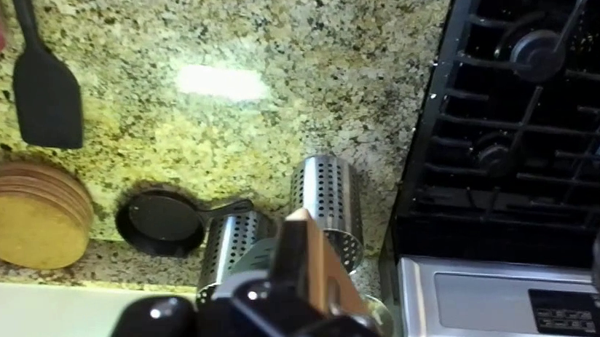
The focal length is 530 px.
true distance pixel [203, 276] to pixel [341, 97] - 37.9 cm.
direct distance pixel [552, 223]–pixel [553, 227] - 0.9 cm.
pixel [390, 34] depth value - 78.0 cm.
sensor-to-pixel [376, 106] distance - 85.7 cm.
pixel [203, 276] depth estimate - 91.7 cm.
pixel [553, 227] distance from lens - 98.9 cm.
